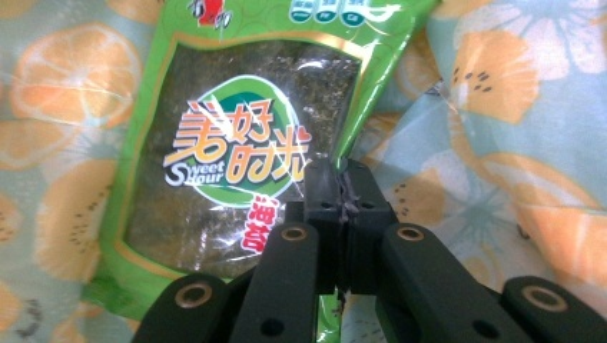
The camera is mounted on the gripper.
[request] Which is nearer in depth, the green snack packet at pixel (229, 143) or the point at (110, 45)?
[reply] the green snack packet at pixel (229, 143)
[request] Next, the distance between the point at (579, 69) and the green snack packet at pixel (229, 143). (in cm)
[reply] 8.9 cm
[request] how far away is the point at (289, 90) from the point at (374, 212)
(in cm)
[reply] 4.8 cm
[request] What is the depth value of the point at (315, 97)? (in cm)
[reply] 9.8 cm
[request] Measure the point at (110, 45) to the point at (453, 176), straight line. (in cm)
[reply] 14.0 cm
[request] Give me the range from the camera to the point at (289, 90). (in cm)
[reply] 9.9 cm
